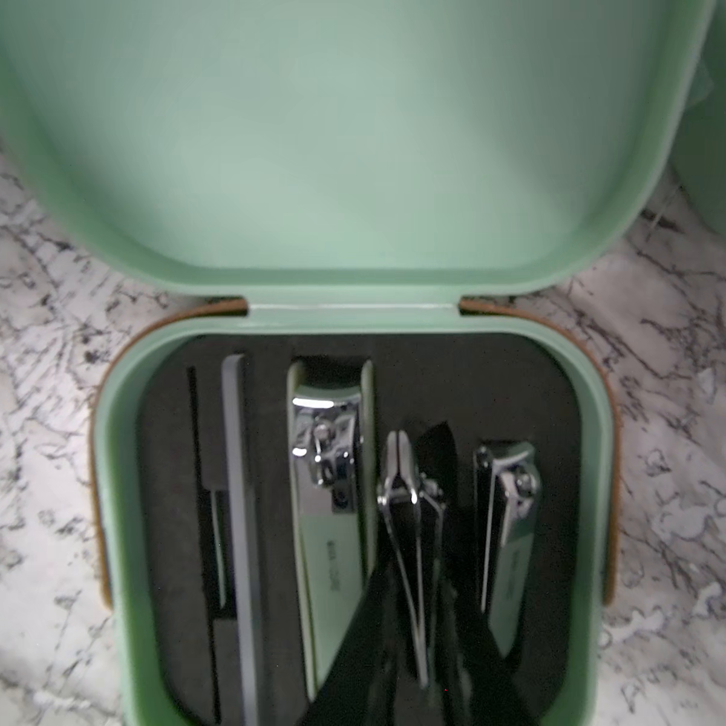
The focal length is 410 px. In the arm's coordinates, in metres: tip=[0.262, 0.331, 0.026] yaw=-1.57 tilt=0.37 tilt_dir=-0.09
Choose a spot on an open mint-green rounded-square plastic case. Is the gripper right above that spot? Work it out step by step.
Open mint-green rounded-square plastic case: at (116, 502)
Spot straight below the gripper: (422, 585)
Offset right in the picture ≈ -0.067 m
Offset up in the picture ≈ 0.021 m
Picture right, in the arm's axes = (cos(yaw), sin(yaw)) = (cos(-1.57), sin(-1.57)) = (0.001, -1.000)
Picture up, in the arm's axes = (-sin(yaw), cos(yaw)) = (1.000, 0.001)
Move = offset right * picture right + offset up * picture up = -0.067 * (0.001, -1.000) + 0.021 * (1.000, 0.001) = (0.021, 0.067) m
Target = tip + move = (0.262, 0.331) + (0.021, 0.067) = (0.283, 0.398) m
Length of the move = sqrt(0.021^2 + 0.067^2) = 0.070 m
Lined up (within 0.02 m)? 0.070 >= 0.02, so no
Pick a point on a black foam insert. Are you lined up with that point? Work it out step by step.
Black foam insert: at (418, 377)
Spot straight below the gripper: (422, 585)
Offset right in the picture ≈ -0.001 m
Offset up in the picture ≈ 0.046 m
Picture right, in the arm's axes = (cos(yaw), sin(yaw)) = (cos(-1.57), sin(-1.57)) = (0.001, -1.000)
Picture up, in the arm's axes = (-sin(yaw), cos(yaw)) = (1.000, 0.001)
Move = offset right * picture right + offset up * picture up = -0.001 * (0.001, -1.000) + 0.046 * (1.000, 0.001) = (0.046, 0.001) m
Target = tip + move = (0.262, 0.331) + (0.046, 0.001) = (0.308, 0.332) m
Length of the move = sqrt(0.046^2 + 0.001^2) = 0.046 m
Lined up (within 0.02 m)? 0.046 >= 0.02, so no
